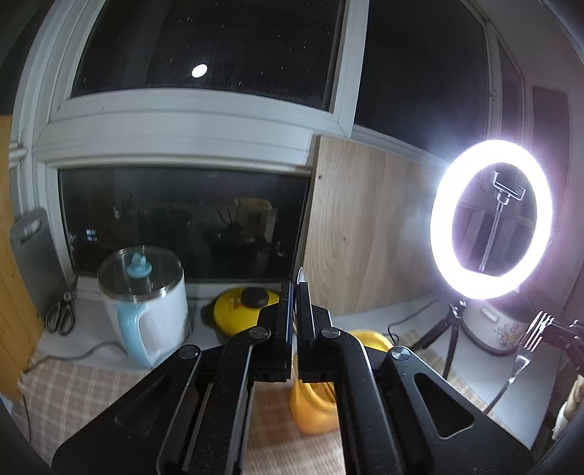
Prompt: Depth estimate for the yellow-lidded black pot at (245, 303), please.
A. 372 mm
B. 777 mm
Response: A.

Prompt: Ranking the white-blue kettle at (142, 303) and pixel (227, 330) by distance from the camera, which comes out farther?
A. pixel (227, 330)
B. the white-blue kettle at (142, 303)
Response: A.

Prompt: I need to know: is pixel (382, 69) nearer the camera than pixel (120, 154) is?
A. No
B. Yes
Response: A.

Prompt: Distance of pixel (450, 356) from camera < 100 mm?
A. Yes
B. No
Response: B.

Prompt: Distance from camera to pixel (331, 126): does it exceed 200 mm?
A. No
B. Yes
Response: B.

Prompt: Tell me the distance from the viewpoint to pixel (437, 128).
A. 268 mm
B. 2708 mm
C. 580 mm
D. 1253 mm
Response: C.

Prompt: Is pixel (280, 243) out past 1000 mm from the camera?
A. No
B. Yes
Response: A.

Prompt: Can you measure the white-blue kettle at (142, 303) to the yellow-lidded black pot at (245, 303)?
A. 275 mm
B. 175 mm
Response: B.

